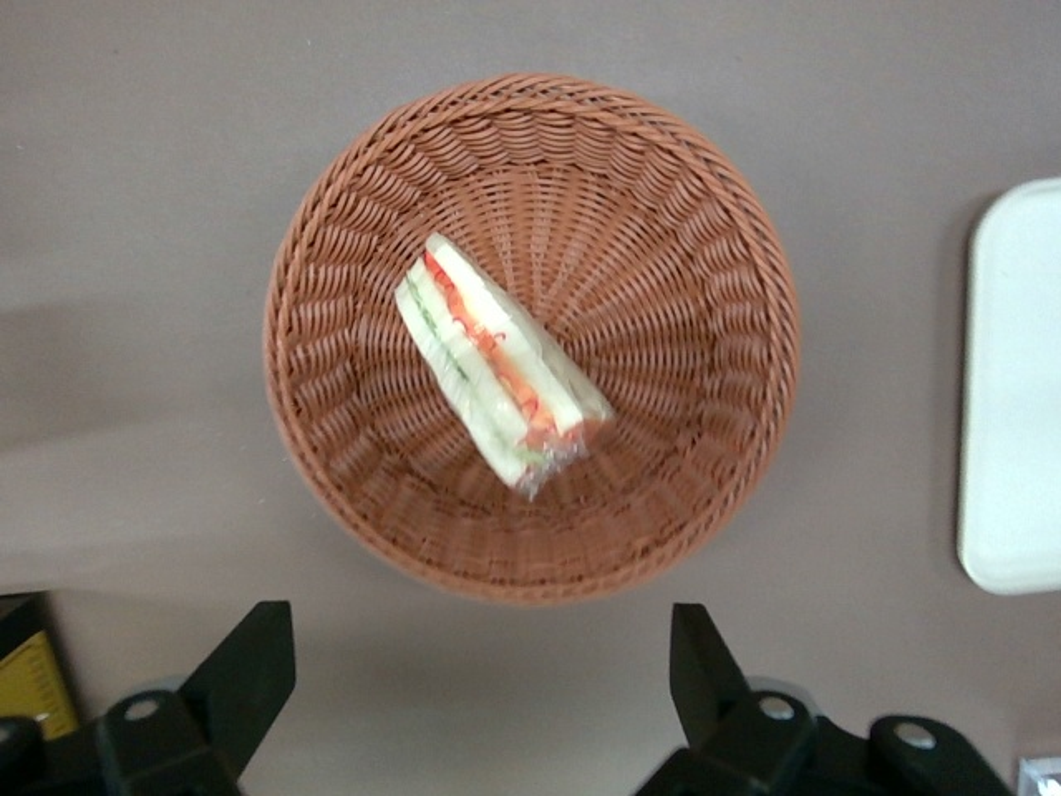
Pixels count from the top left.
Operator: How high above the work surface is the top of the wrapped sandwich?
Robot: 13.1cm
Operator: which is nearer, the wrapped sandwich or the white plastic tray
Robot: the wrapped sandwich
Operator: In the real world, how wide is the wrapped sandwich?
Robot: 5.8cm
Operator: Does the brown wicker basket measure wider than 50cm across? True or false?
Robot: false
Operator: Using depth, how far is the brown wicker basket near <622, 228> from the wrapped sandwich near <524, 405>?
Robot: 14.0cm
